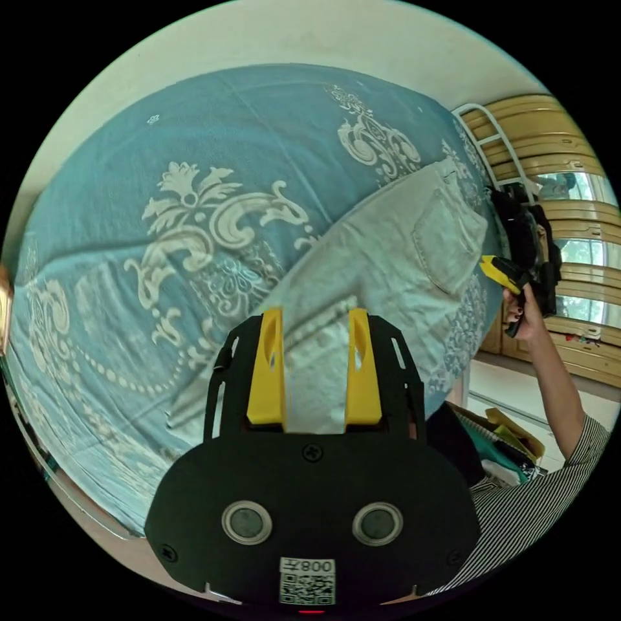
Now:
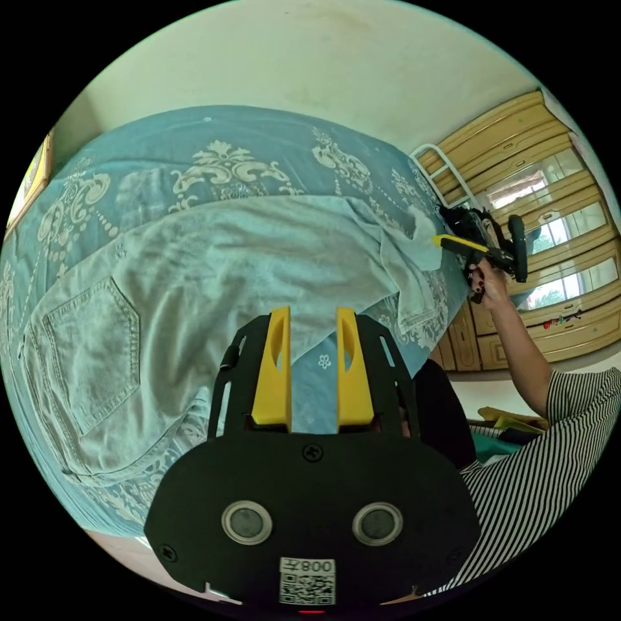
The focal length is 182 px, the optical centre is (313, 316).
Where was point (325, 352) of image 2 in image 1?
hidden
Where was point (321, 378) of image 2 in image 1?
hidden
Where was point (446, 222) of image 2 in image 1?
[497, 212]
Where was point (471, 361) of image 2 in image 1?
[493, 343]
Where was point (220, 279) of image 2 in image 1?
hidden
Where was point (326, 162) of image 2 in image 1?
[362, 152]
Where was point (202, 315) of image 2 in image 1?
hidden
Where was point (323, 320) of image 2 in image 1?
hidden
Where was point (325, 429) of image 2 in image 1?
hidden
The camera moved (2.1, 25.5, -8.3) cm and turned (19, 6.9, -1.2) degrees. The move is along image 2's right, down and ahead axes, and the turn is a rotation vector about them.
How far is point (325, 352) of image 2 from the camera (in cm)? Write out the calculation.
Match in image 1: hidden, so can't triangulate
Depth by eye ≈ 29.1 cm
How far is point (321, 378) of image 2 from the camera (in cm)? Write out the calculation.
Match in image 1: hidden, so can't triangulate
Depth by eye ≈ 27.9 cm
